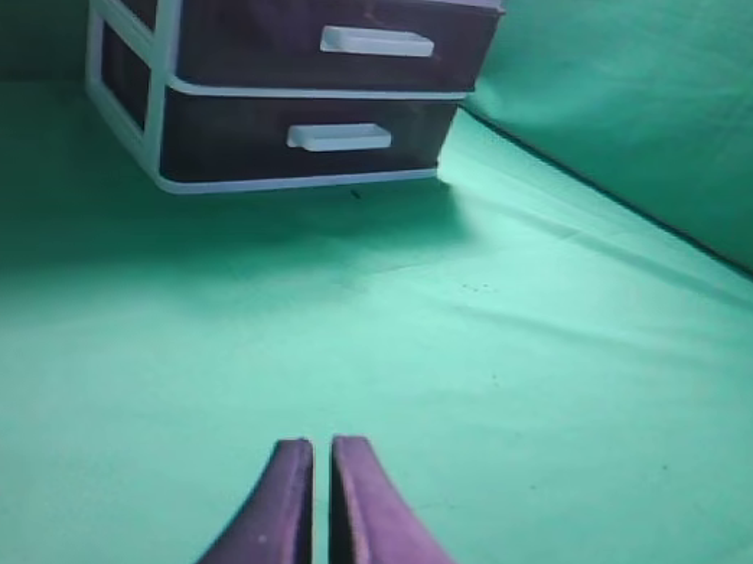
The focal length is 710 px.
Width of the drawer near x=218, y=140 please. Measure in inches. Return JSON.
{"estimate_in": 3.1}
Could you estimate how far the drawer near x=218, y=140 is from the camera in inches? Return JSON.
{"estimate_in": 24.7}
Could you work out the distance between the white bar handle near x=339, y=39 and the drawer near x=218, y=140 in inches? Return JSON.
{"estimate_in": 5.3}
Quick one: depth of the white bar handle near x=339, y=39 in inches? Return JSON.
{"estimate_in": 23.5}
